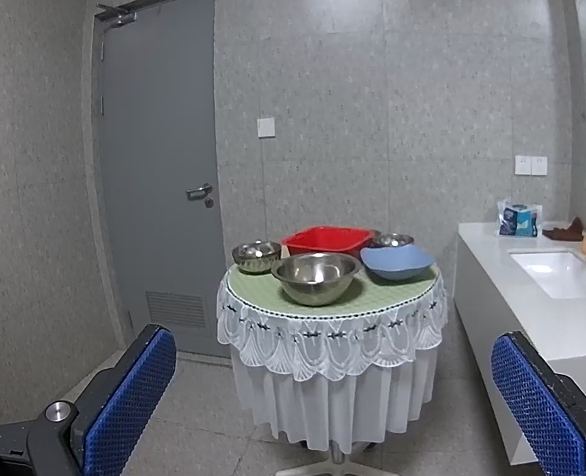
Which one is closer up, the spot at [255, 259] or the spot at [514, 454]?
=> The spot at [514, 454]
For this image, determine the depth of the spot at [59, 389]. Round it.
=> About 1.8 metres
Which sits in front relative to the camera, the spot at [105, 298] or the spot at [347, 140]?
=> The spot at [347, 140]
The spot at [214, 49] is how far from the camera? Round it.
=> About 1.8 metres
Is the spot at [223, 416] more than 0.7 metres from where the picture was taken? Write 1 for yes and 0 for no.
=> 1
